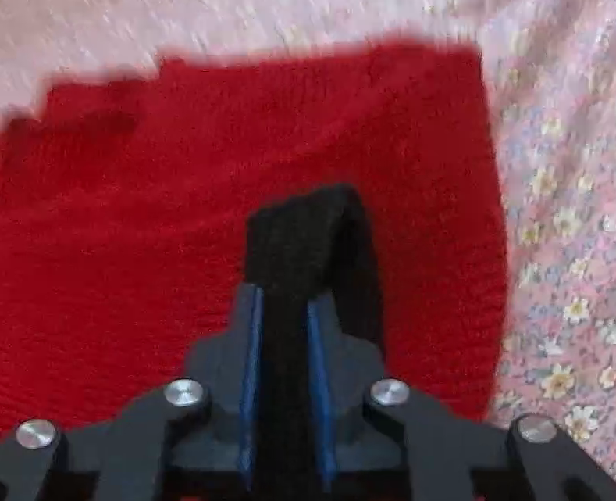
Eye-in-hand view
The range from the camera to the spot at pixel (x=256, y=125) is 18.9cm.
The spot at pixel (x=354, y=275) has a depth from the camera of 12.3cm.
Measured from the camera, the spot at pixel (x=525, y=133) is 16.2cm away.
The depth of the spot at pixel (x=495, y=241) is 13.0cm.
From the look of it, the spot at pixel (x=127, y=137) is 21.5cm from the camera.
Depth comparison of the spot at pixel (x=226, y=103) and the spot at pixel (x=158, y=284): the farther is the spot at pixel (x=226, y=103).
